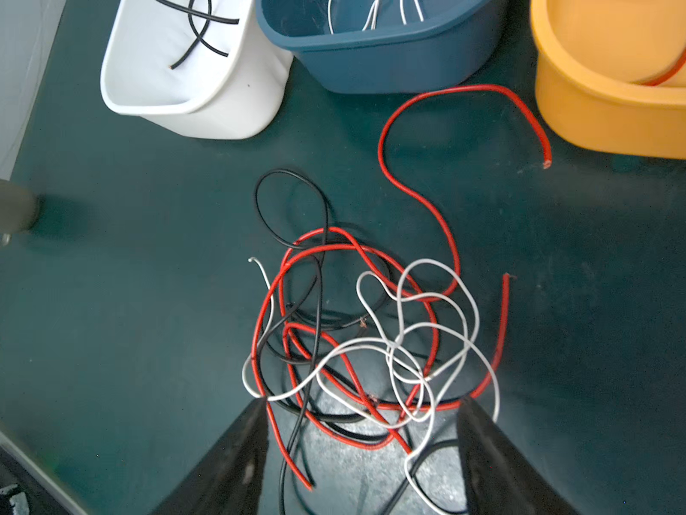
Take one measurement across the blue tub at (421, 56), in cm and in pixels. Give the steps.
Real span ~ 13.1 cm
Edge pixels: (278, 46), (494, 46)
Apparent span = 494 - 278 = 216 px
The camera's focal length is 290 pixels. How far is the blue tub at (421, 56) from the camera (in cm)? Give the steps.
Distance = focal length * real span / apparent span = 290 * 13.1 / 216 = 17.6 cm
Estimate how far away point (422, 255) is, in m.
0.189
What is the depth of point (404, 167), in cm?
20.4
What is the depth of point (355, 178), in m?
0.217
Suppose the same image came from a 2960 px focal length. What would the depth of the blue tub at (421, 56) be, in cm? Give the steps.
Distance = focal length * real span / apparent span = 2960 * 13.1 / 216 = 179.5 cm
